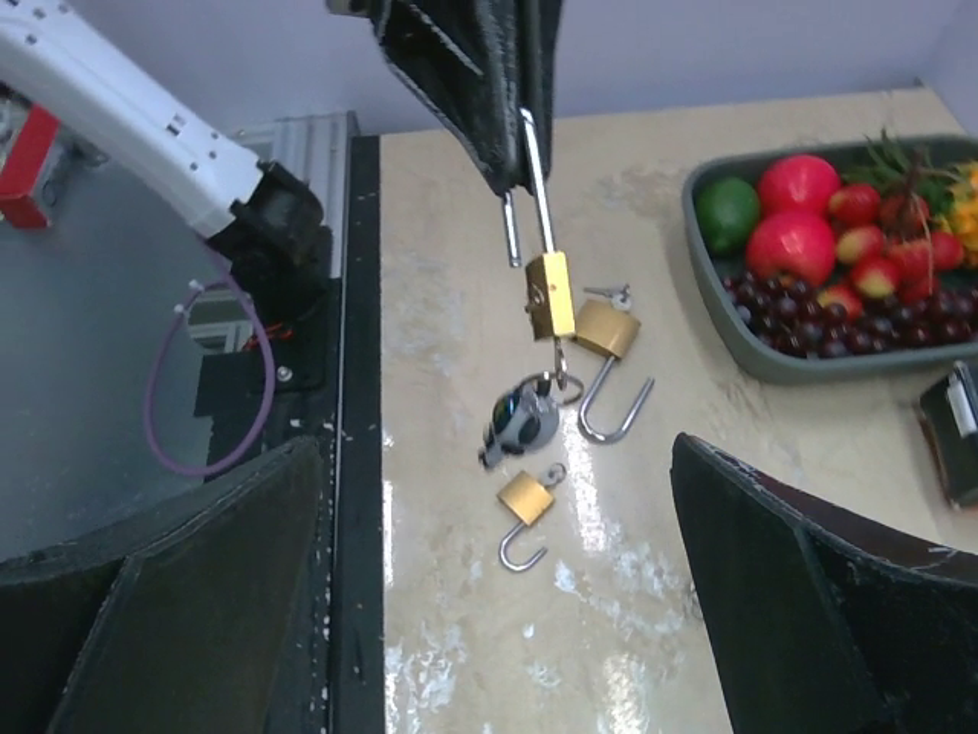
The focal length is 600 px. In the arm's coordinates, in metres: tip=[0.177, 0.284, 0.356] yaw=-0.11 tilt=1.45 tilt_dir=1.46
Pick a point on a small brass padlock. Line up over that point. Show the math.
Small brass padlock: at (527, 497)
Spot straight below the gripper: (506, 653)
Error right in the image ≈ 0.018 m
Error up in the image ≈ 0.113 m
Image right, in the arm's axes = (cos(yaw), sin(yaw)) = (cos(-0.11), sin(-0.11)) = (0.994, -0.110)
Image up, in the arm's axes = (-sin(yaw), cos(yaw)) = (0.110, 0.994)
Move = error right × image right + error up × image up = 0.018 × (0.994, -0.110) + 0.113 × (0.110, 0.994) = (0.030, 0.110) m
Target = tip + move = (0.177, 0.284) + (0.030, 0.110) = (0.207, 0.394) m
Length of the move = √(0.030² + 0.110²) = 0.114 m
Lined up before moving (within 0.02 m)? 0.114 ≥ 0.02, so no
